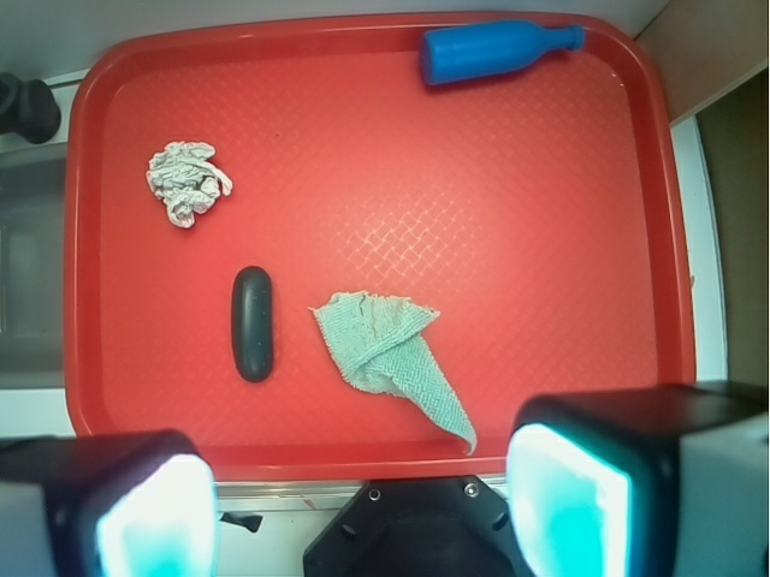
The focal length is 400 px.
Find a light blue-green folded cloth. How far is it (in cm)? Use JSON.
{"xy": [391, 354], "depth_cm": 27.0}
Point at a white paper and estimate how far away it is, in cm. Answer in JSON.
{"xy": [187, 183], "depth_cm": 28.5}
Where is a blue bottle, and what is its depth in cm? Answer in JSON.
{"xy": [493, 51], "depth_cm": 27.5}
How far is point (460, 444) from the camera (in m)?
0.28
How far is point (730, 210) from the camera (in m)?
0.29
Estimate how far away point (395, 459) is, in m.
0.27
